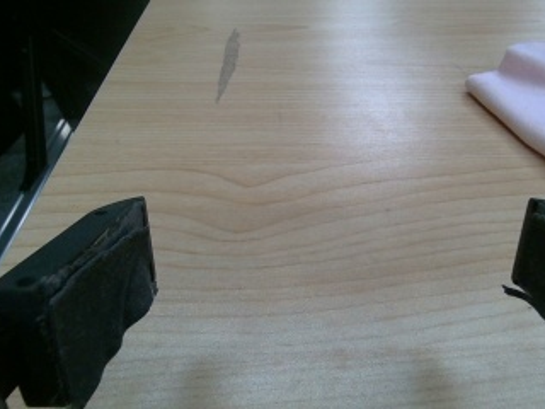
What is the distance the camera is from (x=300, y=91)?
211mm

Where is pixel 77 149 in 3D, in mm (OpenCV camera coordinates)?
(-94, -27, 185)

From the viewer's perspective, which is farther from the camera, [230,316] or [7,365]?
[230,316]

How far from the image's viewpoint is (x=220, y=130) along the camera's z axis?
0.622 ft

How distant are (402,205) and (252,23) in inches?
7.60

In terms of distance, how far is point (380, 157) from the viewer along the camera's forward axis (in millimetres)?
171

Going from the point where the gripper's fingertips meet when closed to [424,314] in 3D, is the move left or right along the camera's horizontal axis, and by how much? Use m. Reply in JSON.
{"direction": "right", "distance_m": 0.034}

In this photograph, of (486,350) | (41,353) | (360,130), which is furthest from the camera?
(360,130)

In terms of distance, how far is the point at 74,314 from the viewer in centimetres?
6.3

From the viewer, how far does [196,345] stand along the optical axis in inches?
4.64

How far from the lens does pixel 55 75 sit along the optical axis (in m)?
1.116

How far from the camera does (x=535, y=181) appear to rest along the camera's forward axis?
15.7cm

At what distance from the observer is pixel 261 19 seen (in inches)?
10.89

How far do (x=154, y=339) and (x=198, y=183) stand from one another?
0.229 ft

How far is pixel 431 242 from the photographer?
13.8 cm

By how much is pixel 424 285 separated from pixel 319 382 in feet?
0.164

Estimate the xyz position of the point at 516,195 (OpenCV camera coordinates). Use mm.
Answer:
(105, -4, 152)

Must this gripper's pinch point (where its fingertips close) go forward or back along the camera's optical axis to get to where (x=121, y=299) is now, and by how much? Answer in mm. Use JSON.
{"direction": "back", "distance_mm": 35}

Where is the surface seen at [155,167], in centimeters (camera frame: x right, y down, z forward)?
(-5.3, -1.7, 17.3)

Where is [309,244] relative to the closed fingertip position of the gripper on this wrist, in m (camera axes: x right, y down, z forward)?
(-0.002, 0.008, 0.028)

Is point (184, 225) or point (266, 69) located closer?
point (184, 225)

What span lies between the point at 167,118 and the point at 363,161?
0.104m

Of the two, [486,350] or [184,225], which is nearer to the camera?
[486,350]

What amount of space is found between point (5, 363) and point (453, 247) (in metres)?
0.135

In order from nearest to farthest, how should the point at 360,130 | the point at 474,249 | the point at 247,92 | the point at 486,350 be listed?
the point at 486,350
the point at 474,249
the point at 360,130
the point at 247,92

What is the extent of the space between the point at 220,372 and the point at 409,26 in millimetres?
262

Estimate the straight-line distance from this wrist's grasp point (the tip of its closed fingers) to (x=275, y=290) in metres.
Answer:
0.032
